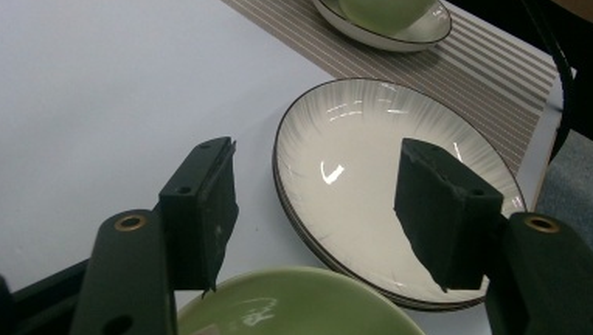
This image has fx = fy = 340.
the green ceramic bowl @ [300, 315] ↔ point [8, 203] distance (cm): 18.6
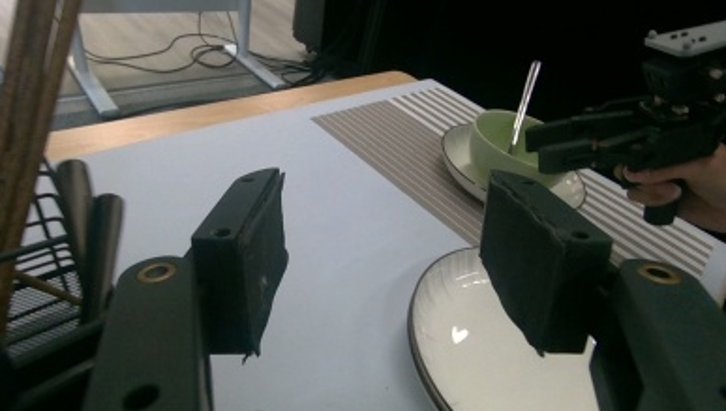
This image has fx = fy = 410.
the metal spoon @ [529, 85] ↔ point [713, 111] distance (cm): 22.5
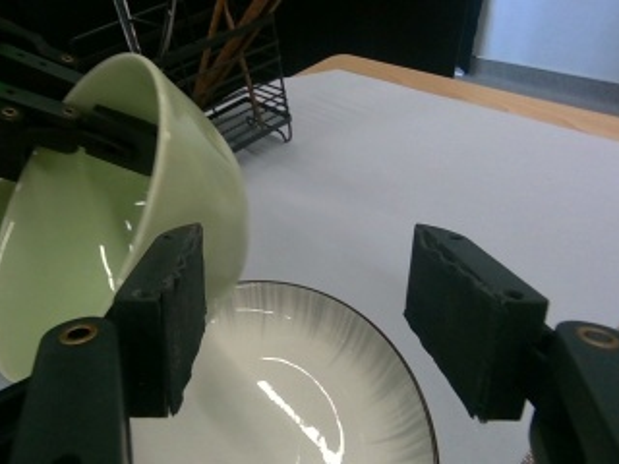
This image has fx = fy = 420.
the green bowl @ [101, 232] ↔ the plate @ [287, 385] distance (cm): 12.8
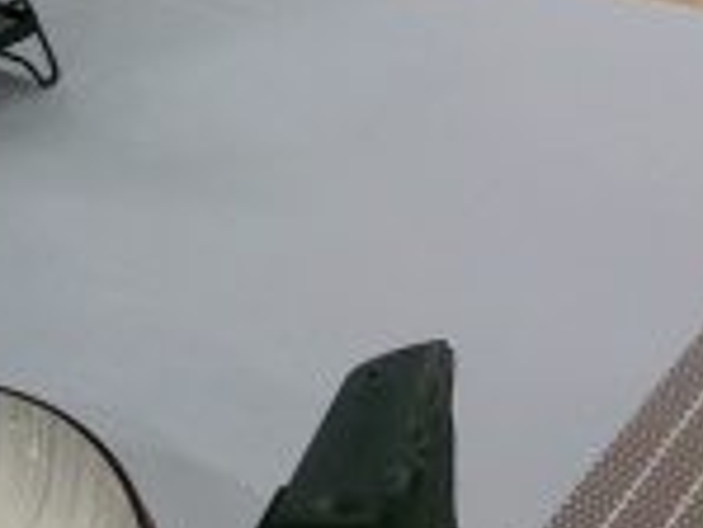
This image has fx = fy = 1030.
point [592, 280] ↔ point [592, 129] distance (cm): 8.5
